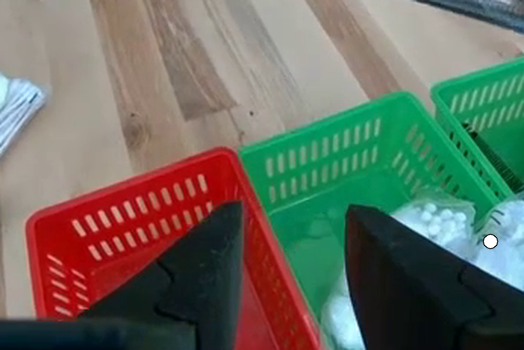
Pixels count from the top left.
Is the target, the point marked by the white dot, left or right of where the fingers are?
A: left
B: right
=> B
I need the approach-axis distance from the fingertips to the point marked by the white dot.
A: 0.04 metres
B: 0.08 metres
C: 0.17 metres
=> B
